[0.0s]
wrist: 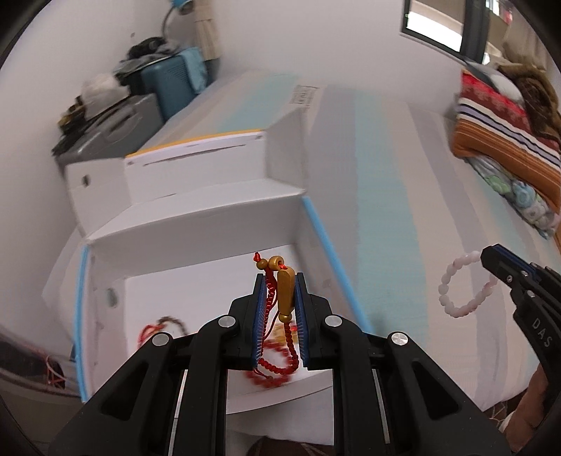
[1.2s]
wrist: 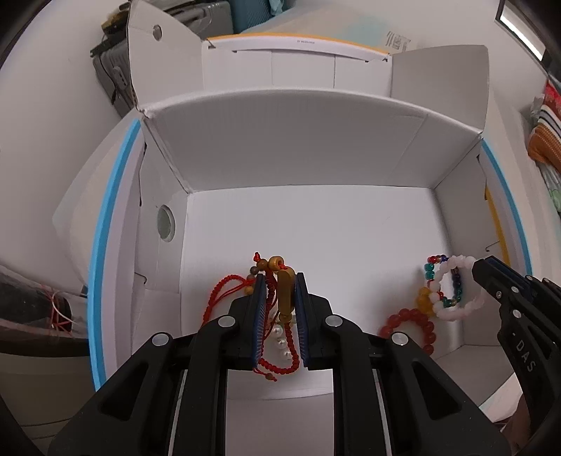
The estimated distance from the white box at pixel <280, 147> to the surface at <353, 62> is 27.7cm.
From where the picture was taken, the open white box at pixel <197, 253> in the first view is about 32.2cm away.
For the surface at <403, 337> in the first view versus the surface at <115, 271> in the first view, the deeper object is the surface at <115, 271> in the first view.
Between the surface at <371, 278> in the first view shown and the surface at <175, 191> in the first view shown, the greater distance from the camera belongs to the surface at <175, 191> in the first view shown.
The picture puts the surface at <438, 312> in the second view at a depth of 17.0cm.
